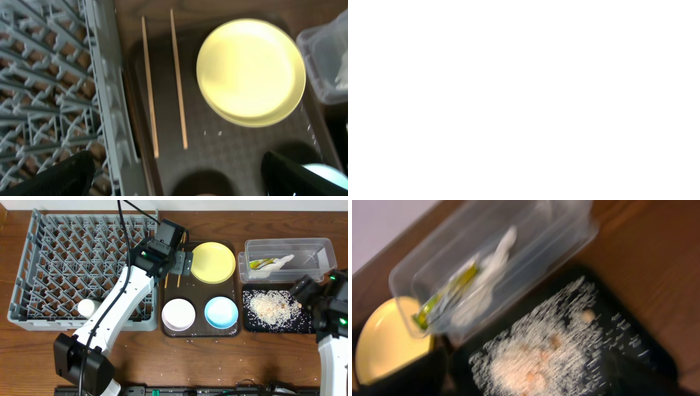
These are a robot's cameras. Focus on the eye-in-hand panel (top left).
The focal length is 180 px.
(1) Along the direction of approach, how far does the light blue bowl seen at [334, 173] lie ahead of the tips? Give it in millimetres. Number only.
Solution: 106
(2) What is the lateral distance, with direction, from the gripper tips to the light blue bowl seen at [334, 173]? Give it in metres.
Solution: right: 0.226
